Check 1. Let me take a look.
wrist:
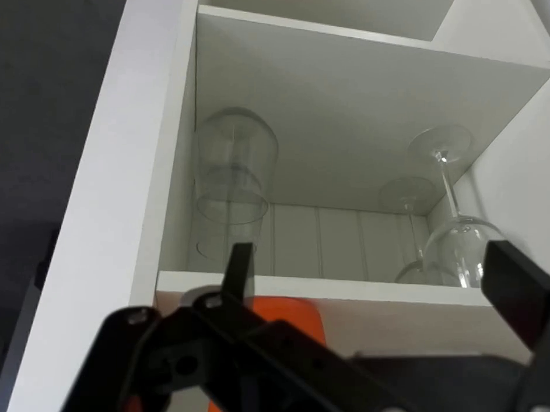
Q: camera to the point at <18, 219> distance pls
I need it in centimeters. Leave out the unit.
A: 288.7
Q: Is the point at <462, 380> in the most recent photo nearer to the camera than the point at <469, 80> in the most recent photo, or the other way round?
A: point at <462, 380> in the most recent photo
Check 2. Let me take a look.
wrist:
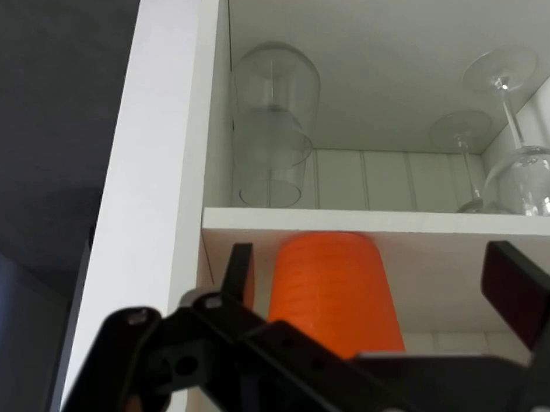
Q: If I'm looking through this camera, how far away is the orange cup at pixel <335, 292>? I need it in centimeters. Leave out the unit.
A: 19.5
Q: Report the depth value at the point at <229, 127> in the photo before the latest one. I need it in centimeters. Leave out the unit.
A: 43.4
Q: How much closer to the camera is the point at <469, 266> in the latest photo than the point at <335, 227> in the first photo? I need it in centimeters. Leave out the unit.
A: 33.8
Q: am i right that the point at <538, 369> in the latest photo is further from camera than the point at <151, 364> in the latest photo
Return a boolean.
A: False
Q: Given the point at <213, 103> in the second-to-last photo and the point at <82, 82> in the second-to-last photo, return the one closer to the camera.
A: point at <213, 103> in the second-to-last photo
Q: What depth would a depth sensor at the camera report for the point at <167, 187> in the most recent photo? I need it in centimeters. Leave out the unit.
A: 58.7
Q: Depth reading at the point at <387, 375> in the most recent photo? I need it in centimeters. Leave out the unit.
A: 8.9
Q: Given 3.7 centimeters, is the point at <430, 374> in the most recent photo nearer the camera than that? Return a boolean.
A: False
